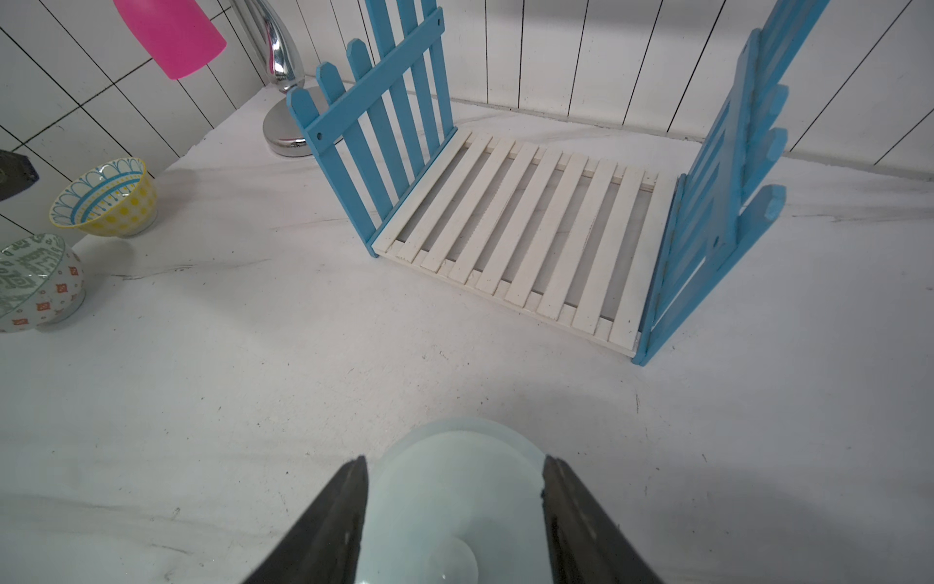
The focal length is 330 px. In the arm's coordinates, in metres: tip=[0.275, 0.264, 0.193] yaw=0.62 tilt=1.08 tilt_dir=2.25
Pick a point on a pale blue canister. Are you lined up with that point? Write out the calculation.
Pale blue canister: at (456, 485)
Spot straight below the gripper: (472, 499)
Gap right in the picture: about -0.007 m
Gap up in the picture: about 0.005 m
Picture right, in the arm's axes = (cos(yaw), sin(yaw)) = (cos(0.62), sin(0.62)) = (0.814, 0.581)
Picture up, in the arm's axes = (-sin(yaw), cos(yaw)) = (-0.581, 0.814)
Move = gap right * picture right + gap up * picture up = -0.007 * (0.814, 0.581) + 0.005 * (-0.581, 0.814) = (-0.009, 0.000) m
Goal = tip + move = (0.275, 0.264) + (-0.009, 0.000) = (0.266, 0.264) m
Length of the move = sqrt((-0.009)^2 + 0.000^2) = 0.009 m
Lined up (within 0.02 m)? 0.009 < 0.02, so yes
